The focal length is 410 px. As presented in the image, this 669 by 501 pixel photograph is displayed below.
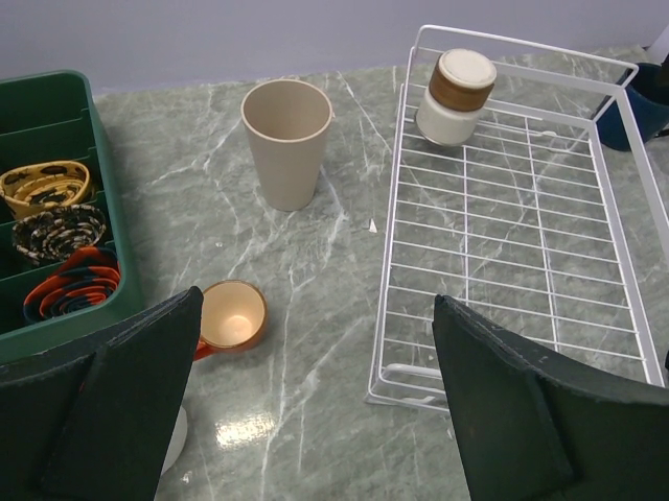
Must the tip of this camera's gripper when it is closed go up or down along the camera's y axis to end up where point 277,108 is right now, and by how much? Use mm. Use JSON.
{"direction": "up", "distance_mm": 170}

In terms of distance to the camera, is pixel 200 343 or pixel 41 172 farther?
pixel 41 172

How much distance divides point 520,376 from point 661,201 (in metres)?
0.437

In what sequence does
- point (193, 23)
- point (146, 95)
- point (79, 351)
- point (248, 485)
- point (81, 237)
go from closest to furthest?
point (79, 351) → point (248, 485) → point (81, 237) → point (193, 23) → point (146, 95)

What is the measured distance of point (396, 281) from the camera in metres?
0.451

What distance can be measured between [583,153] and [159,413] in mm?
643

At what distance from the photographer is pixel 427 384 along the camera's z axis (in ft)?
1.305

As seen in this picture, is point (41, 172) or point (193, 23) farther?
point (193, 23)

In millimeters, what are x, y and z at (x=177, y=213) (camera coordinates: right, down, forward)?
(-180, -46, 471)

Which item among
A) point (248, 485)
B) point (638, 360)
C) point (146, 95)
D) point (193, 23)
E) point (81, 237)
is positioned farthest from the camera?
point (146, 95)

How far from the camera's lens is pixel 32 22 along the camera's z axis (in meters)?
0.476

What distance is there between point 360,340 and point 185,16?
452 mm

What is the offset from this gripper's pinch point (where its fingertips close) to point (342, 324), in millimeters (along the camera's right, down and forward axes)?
(15, 55, 272)

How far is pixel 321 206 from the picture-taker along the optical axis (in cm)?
49.3

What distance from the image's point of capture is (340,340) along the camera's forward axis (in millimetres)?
412

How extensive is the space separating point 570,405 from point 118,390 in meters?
0.091

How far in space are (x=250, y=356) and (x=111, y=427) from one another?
1.031 ft

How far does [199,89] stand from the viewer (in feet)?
1.895

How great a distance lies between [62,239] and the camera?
38.5cm

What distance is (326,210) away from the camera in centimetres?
49.1

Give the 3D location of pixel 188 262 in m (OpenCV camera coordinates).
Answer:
(-0.156, 0.010, 0.442)

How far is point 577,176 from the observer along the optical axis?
554 mm

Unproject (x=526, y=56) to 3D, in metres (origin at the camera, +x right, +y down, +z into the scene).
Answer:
(0.326, -0.331, 0.682)

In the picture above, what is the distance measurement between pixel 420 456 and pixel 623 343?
25.9cm

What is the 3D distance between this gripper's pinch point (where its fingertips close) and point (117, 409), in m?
0.074

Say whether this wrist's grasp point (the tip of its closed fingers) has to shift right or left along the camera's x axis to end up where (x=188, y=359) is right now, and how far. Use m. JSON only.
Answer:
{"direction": "left", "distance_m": 0.043}

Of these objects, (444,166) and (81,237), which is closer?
(81,237)
